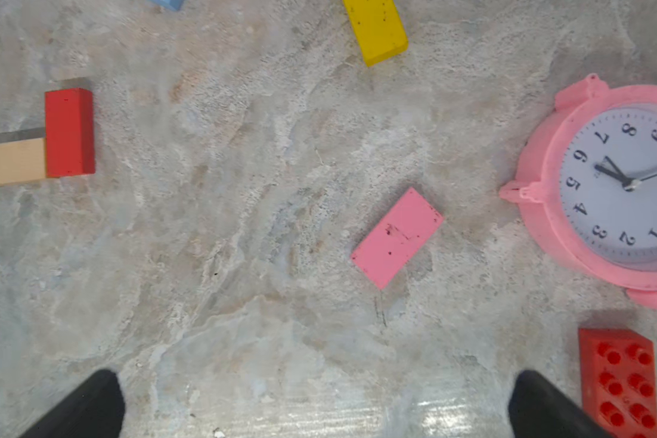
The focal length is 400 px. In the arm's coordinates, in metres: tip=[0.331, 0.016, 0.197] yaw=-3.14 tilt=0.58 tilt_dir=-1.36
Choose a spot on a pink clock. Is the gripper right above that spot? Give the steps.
Pink clock: at (635, 186)
Going straight down, the gripper lands at: (359, 271)
Offset right in the picture ≈ 0.157 m
Offset up in the picture ≈ 0.054 m
Picture right, in the arm's axes = (cos(yaw), sin(yaw)) = (cos(-3.14), sin(-3.14)) = (-1.000, -0.002)
Picture up, in the arm's axes = (-sin(yaw), cos(yaw)) = (0.002, -1.000)
Move = offset right * picture right + offset up * picture up = 0.157 * (-1.000, -0.002) + 0.054 * (0.002, -1.000) = (-0.157, -0.054) m
New position = tip + move = (0.331, 0.016) + (-0.157, -0.054) = (0.174, -0.038) m
Distance to move = sqrt((-0.157)^2 + (-0.054)^2) = 0.166 m
Lined up (within 0.02 m)? 0.166 >= 0.02, so no
